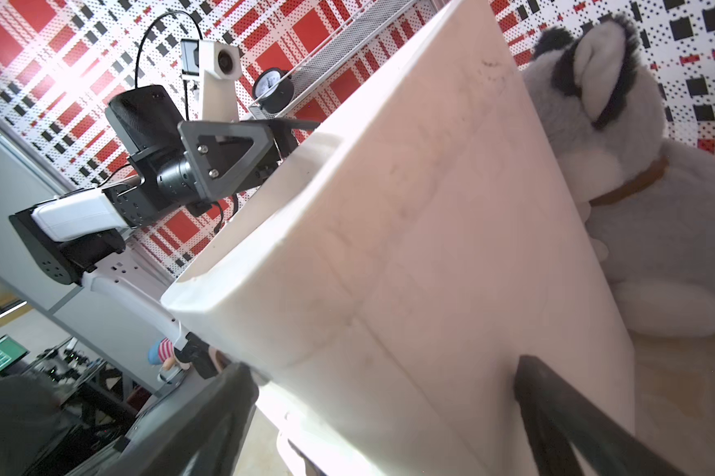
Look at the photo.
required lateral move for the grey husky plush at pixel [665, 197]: right
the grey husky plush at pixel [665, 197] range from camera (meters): 0.19
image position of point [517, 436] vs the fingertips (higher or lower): lower
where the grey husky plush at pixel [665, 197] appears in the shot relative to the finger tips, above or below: above
